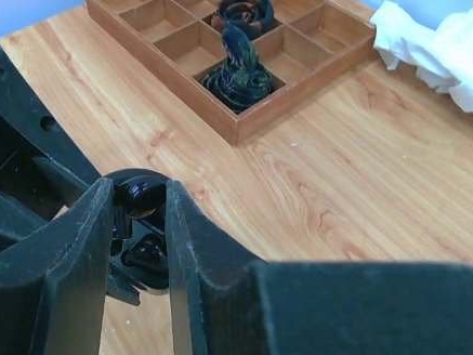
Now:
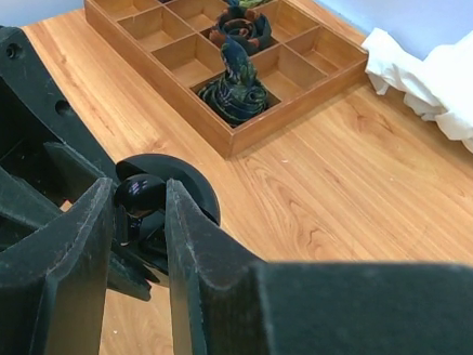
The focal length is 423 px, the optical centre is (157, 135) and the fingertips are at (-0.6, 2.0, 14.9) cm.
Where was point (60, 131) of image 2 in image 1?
[45, 147]
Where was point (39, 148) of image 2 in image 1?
[30, 161]
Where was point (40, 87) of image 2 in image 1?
[24, 105]
